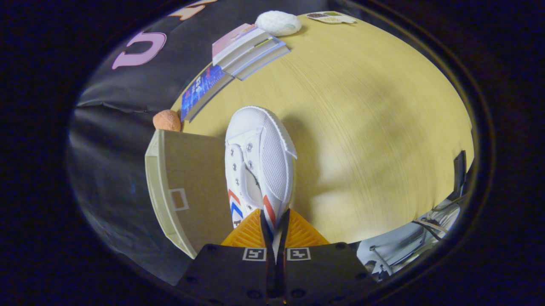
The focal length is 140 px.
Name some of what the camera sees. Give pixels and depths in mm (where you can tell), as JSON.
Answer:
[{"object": "small card", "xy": [332, 17]}, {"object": "white sneaker", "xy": [259, 163]}, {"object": "storage box", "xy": [187, 187], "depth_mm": 199}, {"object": "wooden table", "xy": [374, 127], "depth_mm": 185}, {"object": "orange ball", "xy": [167, 120], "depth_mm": 420}, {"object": "blue book", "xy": [200, 91], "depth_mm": 362}]

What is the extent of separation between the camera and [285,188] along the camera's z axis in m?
0.115

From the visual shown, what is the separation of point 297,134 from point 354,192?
0.522 feet

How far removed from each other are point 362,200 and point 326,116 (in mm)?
181

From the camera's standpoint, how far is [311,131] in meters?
0.243

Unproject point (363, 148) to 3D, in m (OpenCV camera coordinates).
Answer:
(0.143, -0.020, 0.197)

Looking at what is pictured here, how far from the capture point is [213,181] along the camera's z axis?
0.254 m

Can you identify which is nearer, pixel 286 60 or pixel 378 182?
pixel 378 182

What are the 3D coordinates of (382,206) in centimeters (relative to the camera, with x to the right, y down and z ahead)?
(18.3, 9.6, 17.7)

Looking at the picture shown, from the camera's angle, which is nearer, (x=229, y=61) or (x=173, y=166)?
(x=173, y=166)

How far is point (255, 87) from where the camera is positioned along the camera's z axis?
0.301 meters

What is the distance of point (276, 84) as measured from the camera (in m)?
0.272

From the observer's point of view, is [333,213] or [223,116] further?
[223,116]

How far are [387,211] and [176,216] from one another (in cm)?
35.2

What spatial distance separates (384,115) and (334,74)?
13.1 centimetres

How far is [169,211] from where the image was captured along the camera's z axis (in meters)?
0.152

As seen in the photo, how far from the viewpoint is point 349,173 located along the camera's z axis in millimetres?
210

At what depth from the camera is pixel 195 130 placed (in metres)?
0.426
